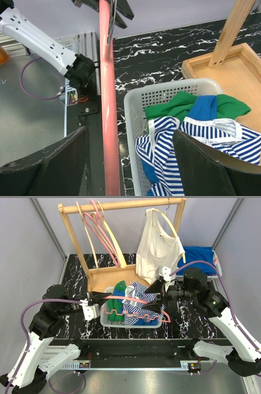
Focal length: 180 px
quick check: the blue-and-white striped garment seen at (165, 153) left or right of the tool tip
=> right
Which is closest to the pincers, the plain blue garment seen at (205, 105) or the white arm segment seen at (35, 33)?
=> plain blue garment
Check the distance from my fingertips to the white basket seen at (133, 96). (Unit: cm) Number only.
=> 35.0
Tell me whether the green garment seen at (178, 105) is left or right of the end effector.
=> right
